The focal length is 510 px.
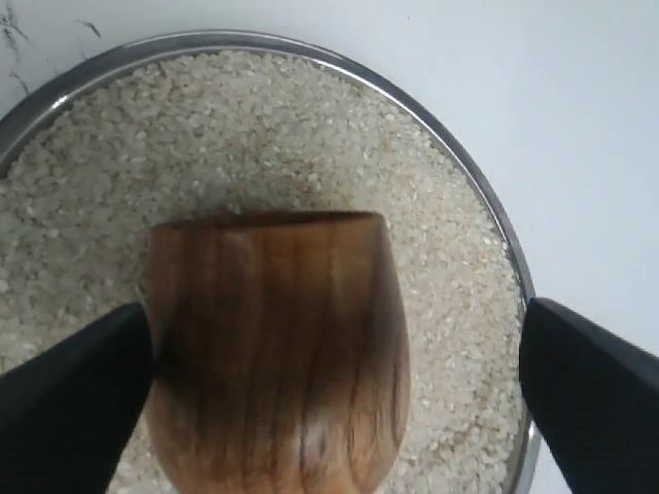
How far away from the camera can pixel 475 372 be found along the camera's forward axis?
8.58 inches

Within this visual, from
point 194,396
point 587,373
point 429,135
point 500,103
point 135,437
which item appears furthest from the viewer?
point 500,103

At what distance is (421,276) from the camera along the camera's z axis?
0.217 m

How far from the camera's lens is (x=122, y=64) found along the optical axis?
0.609 feet

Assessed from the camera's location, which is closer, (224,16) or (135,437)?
(135,437)

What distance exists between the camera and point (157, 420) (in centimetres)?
11.9

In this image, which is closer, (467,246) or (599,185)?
(467,246)

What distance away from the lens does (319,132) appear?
0.210 metres

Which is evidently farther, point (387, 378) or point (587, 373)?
point (387, 378)

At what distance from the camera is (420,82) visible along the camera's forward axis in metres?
0.283

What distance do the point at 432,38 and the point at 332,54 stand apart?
9.8cm

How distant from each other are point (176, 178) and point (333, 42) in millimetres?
129

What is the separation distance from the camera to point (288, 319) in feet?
0.366

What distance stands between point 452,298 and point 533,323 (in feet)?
0.387

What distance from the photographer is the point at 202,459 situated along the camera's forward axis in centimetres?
11.0

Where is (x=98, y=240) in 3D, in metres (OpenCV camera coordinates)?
(-0.074, 0.005, 0.164)

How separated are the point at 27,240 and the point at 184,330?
0.075 m

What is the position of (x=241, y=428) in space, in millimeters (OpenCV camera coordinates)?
(-18, 43, 107)

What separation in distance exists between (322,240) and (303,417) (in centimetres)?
3.8

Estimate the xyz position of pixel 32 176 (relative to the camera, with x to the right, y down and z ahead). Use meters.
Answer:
(-0.096, -0.016, 0.165)

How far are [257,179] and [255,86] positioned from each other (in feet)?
0.136

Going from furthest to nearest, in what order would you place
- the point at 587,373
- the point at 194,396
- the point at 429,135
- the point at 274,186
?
the point at 429,135, the point at 274,186, the point at 194,396, the point at 587,373

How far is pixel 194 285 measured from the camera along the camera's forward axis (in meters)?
0.118
